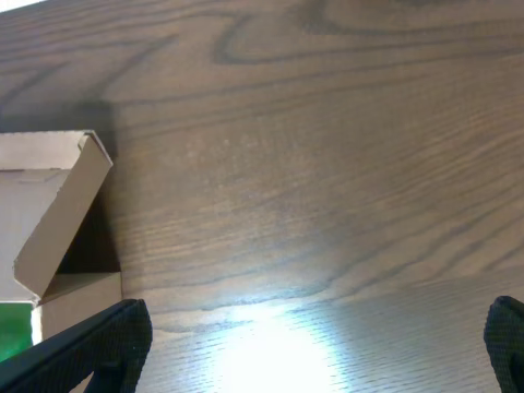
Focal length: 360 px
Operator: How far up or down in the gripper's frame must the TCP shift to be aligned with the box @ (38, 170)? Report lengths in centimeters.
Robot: down 4.8 cm
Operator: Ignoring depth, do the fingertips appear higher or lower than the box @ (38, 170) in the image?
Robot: lower
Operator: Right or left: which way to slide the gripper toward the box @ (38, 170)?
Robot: left
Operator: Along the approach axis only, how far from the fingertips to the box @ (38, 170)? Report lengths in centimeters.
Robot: around 24.2 cm
